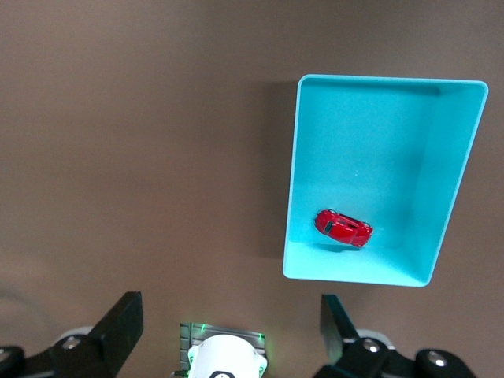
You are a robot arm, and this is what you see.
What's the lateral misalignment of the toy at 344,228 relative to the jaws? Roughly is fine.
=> 16 cm to the right
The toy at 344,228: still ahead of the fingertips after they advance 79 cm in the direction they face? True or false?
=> false
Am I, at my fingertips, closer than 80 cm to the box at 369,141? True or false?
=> true
